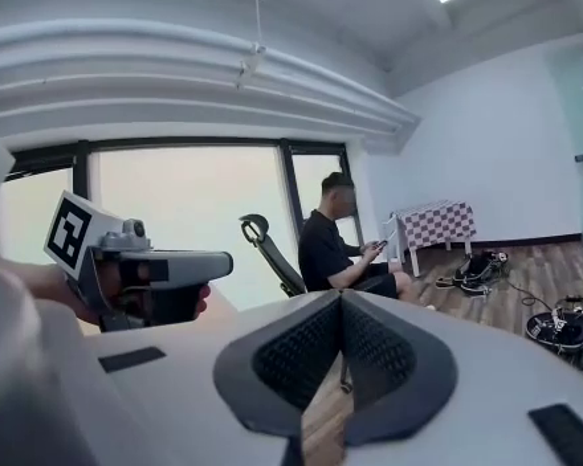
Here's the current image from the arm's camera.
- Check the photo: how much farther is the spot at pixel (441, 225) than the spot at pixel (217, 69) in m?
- 0.8 metres
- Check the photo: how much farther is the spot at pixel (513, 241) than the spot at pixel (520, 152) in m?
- 0.3 metres
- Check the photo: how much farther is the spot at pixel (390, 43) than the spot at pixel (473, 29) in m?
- 1.0 metres
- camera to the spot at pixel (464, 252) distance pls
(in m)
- 2.1 metres
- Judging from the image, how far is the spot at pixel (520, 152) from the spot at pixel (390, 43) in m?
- 2.6 metres
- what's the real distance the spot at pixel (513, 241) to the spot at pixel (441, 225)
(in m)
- 1.1 metres
